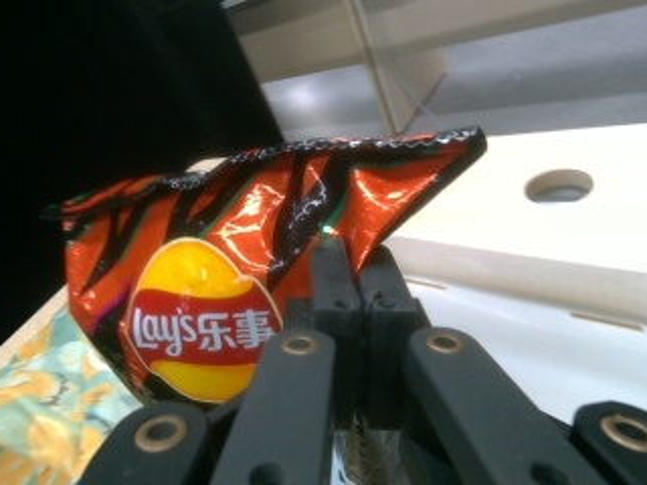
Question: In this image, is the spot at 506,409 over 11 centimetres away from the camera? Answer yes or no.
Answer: No.

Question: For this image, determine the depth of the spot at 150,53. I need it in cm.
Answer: 131.5 centimetres.

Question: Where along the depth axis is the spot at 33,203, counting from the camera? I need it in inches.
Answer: 42.8 inches.

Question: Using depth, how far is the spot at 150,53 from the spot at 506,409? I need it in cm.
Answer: 149.8 centimetres.

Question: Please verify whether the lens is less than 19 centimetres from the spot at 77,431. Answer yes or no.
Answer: No.

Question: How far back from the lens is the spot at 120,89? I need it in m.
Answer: 1.250 metres.

